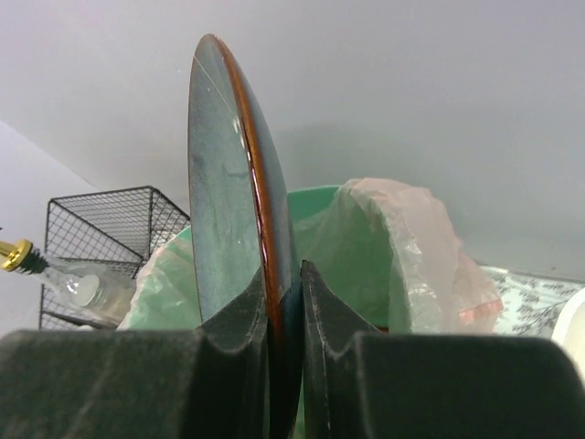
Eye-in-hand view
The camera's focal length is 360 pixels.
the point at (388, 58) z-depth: 9.4 in.
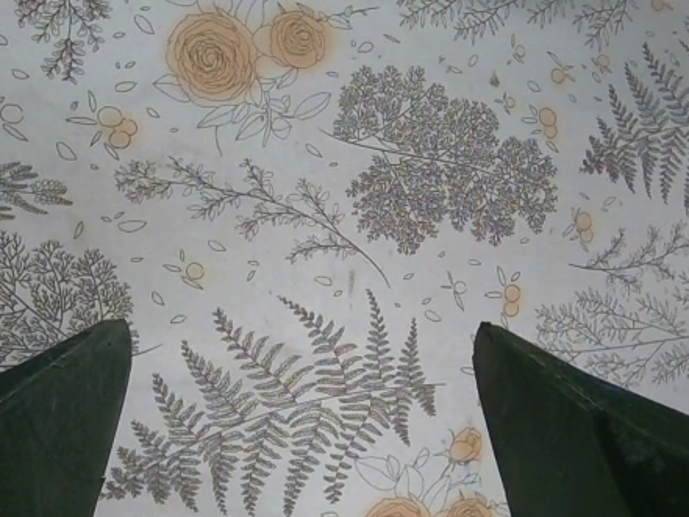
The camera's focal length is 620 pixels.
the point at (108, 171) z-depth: 9.6 in.
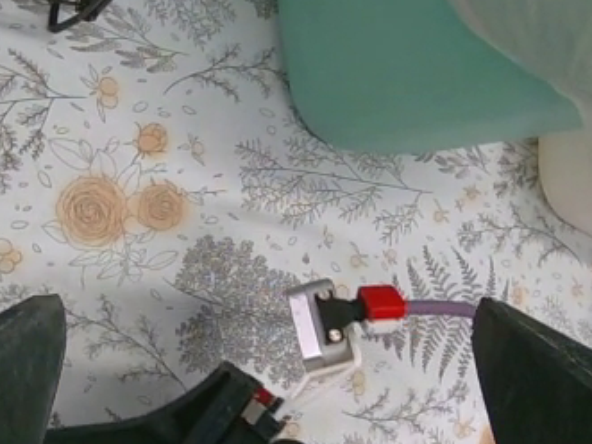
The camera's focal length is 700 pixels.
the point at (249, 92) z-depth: 17.6 in.
